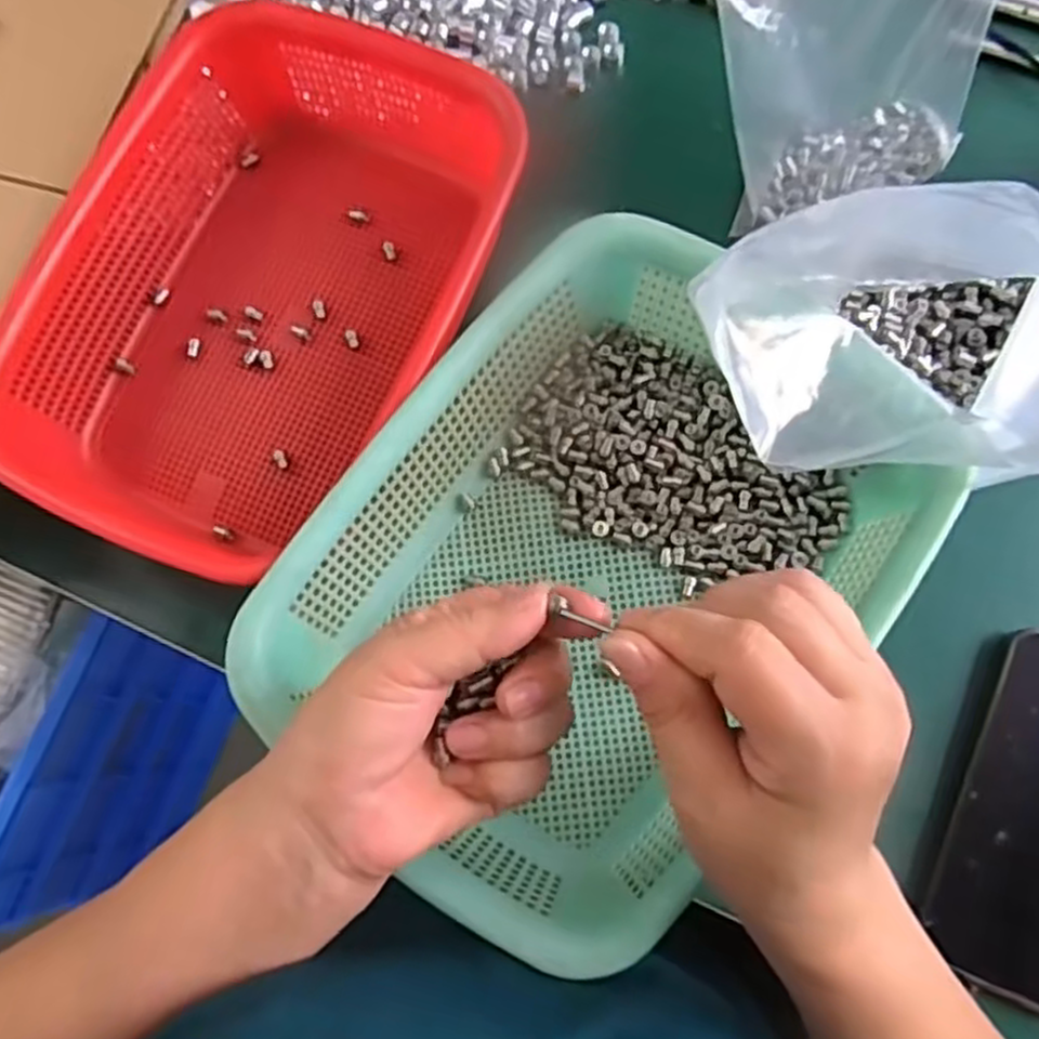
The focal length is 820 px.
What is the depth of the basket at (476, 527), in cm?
38.8
